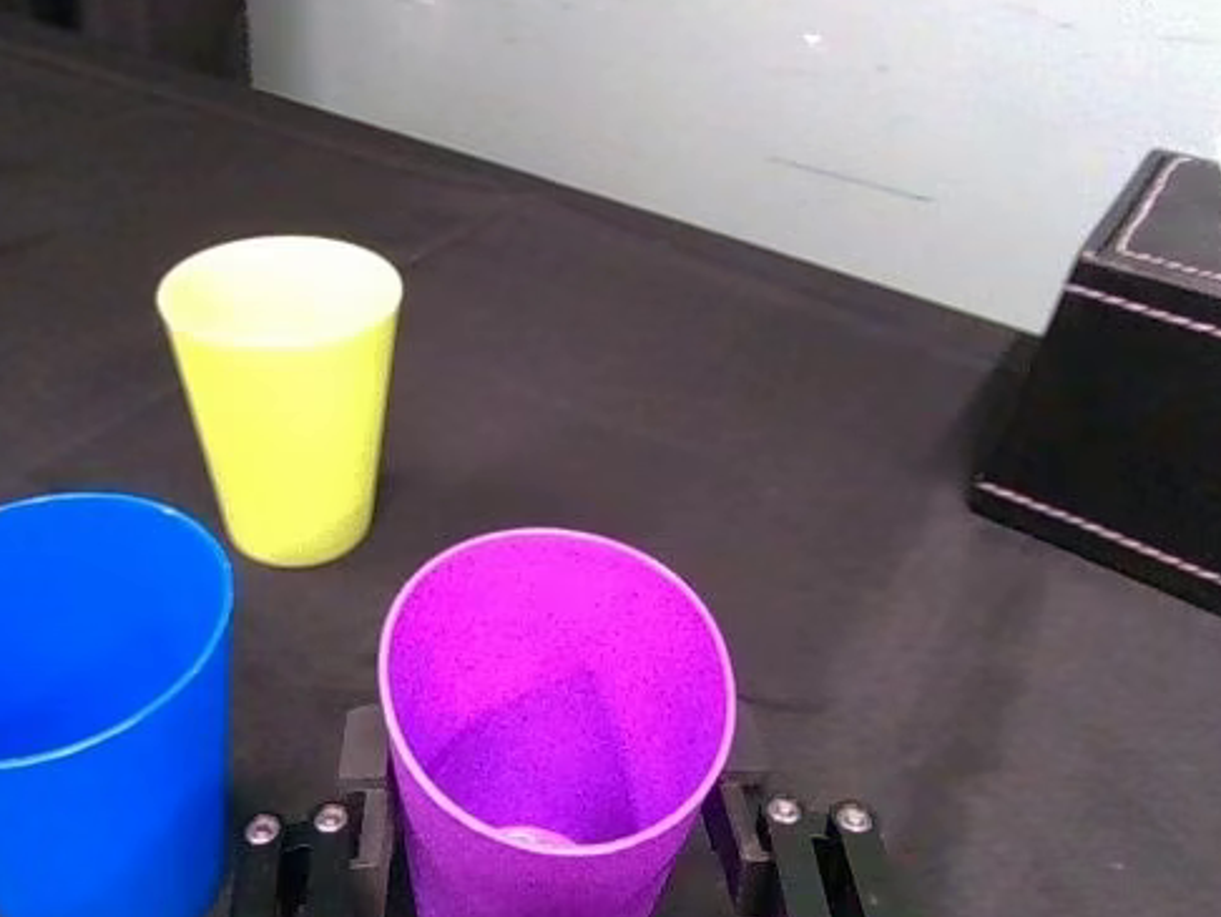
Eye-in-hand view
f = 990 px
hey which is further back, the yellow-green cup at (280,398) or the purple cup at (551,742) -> the yellow-green cup
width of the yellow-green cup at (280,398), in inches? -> roughly 2.1 inches
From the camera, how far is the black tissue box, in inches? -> roughly 10.9 inches
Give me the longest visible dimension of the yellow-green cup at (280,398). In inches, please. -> roughly 3.8 inches
